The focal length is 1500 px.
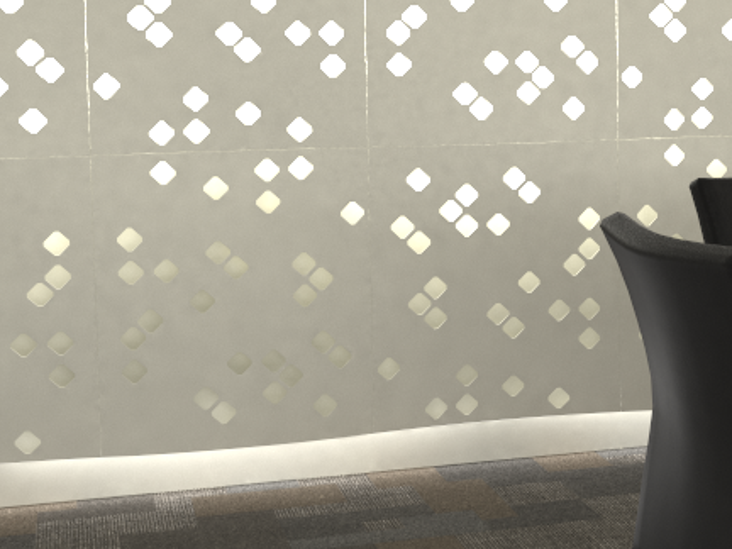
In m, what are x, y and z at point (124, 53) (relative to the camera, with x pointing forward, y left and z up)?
(3.25, 0.51, 0.47)

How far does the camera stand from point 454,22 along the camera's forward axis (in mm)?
3369

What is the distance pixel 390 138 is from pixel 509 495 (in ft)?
2.73

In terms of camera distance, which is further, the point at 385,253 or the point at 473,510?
the point at 385,253

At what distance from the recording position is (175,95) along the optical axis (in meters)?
3.29

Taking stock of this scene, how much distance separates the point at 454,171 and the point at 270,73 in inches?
18.4

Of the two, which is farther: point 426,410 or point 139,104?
point 426,410

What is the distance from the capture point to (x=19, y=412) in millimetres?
3321

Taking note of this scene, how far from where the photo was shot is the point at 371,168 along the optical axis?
11.1 feet

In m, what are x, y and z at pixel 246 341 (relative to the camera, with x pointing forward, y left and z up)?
(3.37, 0.26, -0.15)

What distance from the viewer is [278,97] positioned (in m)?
3.33

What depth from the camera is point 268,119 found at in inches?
132

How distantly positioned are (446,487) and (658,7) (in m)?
1.23

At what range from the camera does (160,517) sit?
327 centimetres

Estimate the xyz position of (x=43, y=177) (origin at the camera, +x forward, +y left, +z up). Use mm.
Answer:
(3243, 672, 207)

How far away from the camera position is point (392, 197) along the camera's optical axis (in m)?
3.39

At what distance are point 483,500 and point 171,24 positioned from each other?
122 cm

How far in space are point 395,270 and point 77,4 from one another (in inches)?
35.4

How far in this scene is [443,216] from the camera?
3417 mm

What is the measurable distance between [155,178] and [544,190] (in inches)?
34.5

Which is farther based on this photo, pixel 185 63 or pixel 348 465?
pixel 348 465
